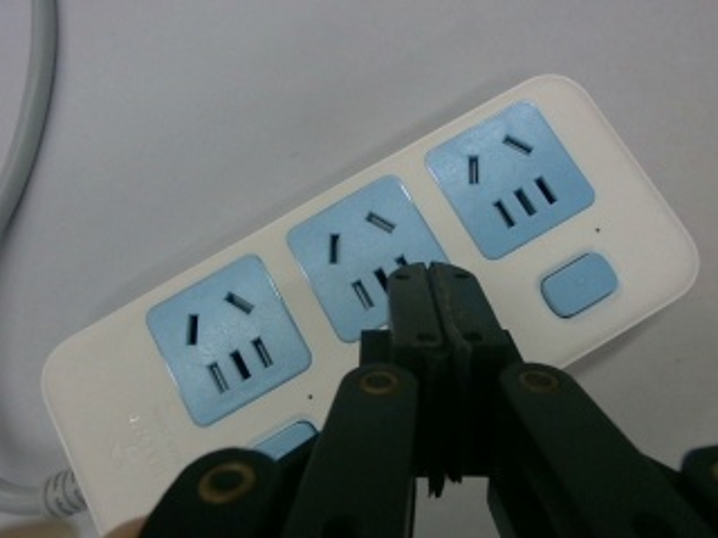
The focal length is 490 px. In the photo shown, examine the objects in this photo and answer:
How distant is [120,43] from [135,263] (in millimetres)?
83

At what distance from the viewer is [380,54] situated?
172mm

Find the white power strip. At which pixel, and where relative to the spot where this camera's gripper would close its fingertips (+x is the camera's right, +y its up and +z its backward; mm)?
(631, 191), offset (56, 28, -12)

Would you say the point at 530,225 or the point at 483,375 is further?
the point at 530,225

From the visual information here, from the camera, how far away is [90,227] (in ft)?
0.556

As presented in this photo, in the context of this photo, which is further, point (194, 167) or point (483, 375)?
point (194, 167)

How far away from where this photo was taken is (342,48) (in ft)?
0.570

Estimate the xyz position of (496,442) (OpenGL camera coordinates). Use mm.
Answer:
(21, -27, -73)

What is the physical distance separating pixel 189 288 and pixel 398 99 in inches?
3.69

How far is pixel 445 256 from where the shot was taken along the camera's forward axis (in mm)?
126

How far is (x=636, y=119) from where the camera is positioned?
0.158 metres

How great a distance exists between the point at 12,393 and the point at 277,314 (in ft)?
0.327

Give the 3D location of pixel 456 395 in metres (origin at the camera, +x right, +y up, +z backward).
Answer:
(0.016, -0.020, -0.077)

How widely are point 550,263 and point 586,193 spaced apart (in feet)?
0.070

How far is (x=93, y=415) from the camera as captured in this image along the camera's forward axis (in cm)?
12.8

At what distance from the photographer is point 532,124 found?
0.130 m

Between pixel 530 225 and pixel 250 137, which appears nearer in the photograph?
pixel 530 225

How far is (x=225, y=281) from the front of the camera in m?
0.130
